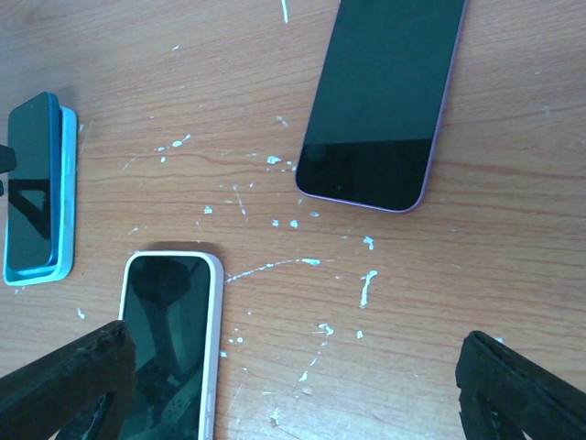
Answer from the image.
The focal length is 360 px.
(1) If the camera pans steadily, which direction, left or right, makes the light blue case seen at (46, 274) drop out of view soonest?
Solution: Right.
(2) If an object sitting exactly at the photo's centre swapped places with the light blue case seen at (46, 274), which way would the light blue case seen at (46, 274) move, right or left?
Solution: Right.
